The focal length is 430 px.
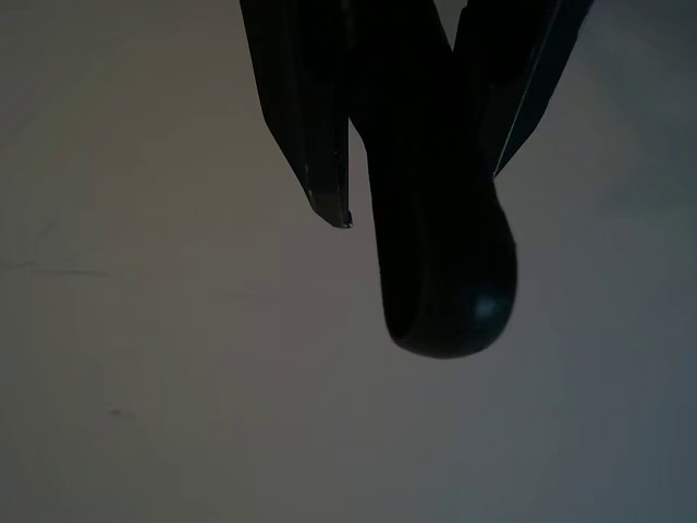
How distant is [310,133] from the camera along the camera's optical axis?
69 millimetres

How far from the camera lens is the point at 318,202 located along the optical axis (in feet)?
0.28

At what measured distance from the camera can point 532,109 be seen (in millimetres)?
70

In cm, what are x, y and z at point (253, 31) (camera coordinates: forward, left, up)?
(6.1, 1.4, 3.4)

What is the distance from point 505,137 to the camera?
0.239 ft

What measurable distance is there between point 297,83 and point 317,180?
0.064 feet

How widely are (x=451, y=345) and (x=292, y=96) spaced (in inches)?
1.74

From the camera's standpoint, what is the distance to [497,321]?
0.204ft

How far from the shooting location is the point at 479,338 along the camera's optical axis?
63mm

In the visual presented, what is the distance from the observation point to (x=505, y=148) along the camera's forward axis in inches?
2.94

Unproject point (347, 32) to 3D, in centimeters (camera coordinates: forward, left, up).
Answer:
(6.8, 0.0, 3.8)

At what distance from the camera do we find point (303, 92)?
6.3 centimetres

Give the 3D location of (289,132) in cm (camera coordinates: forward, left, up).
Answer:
(7.0, 1.0, 2.2)

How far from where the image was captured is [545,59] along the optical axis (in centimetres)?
6.3
